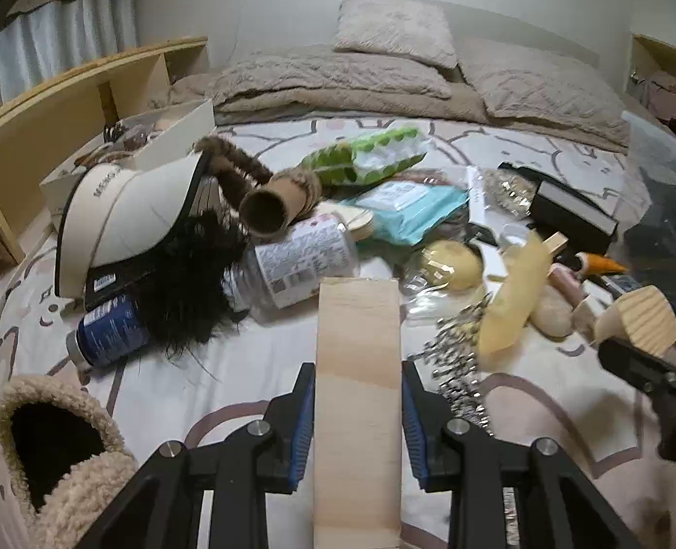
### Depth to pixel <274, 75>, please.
64.0 cm

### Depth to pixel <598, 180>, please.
44.6 cm

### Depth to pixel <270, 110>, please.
67.9 cm

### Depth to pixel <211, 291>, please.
23.9 cm

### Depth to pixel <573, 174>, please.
46.0 cm

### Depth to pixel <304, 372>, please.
11.0 cm

